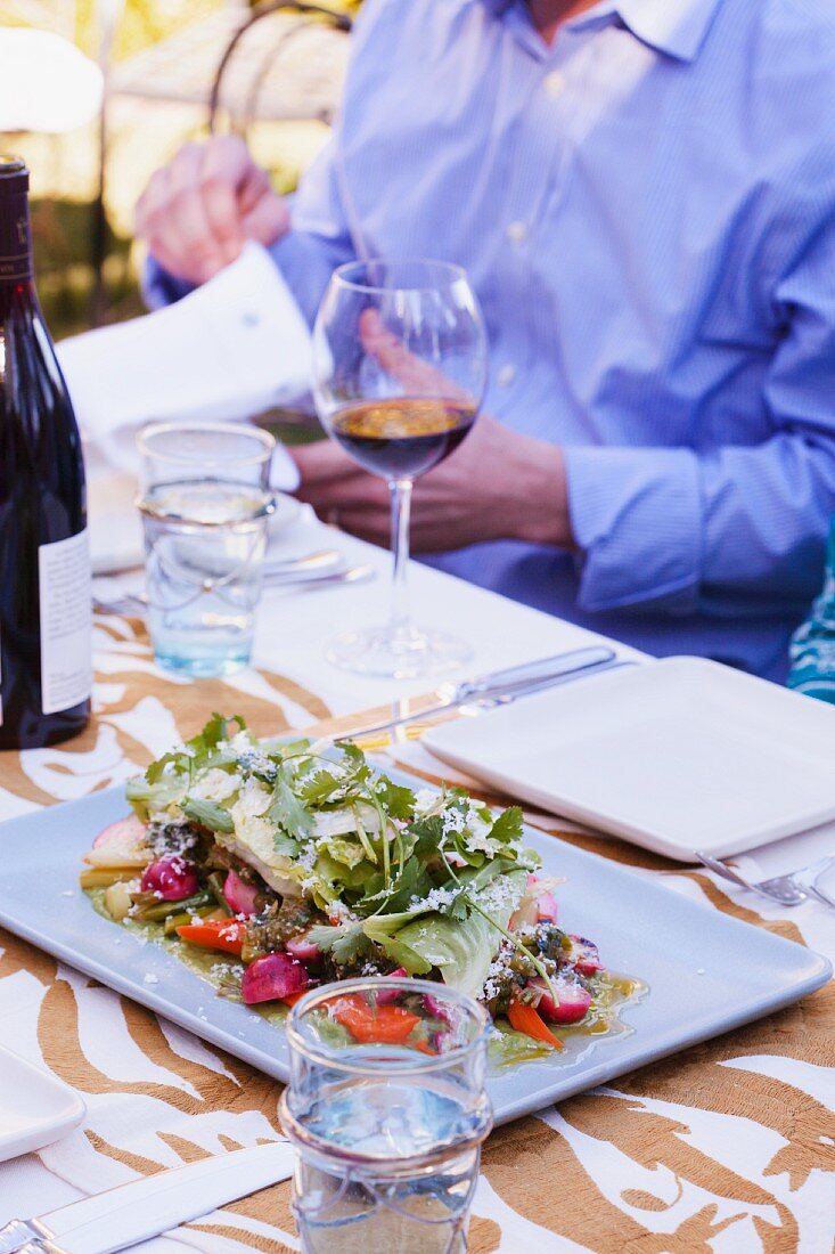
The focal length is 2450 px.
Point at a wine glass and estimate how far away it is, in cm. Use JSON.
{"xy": [400, 417], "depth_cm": 125.2}
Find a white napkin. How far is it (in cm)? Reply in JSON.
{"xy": [194, 361], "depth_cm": 144.6}
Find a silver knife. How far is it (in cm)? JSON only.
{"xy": [500, 685], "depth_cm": 120.5}
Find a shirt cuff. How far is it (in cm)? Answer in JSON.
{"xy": [637, 527], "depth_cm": 160.9}
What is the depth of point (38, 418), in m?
1.134
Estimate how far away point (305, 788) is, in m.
0.953
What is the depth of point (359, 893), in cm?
93.0
